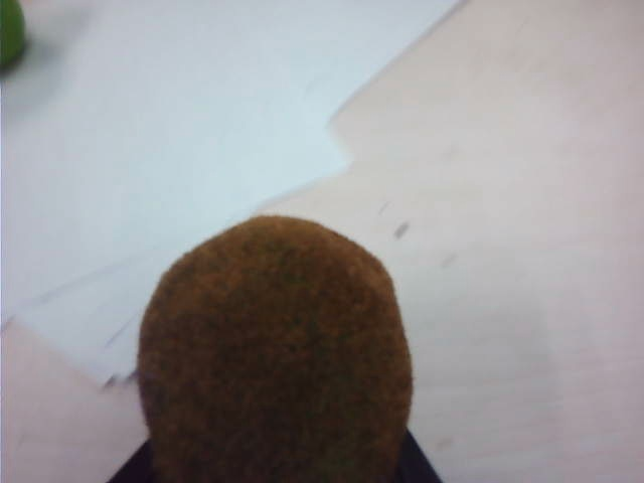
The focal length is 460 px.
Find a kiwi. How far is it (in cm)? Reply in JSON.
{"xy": [276, 364], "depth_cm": 7.2}
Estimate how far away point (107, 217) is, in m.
0.23
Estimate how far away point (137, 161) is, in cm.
24.7
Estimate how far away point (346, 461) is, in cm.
7.0
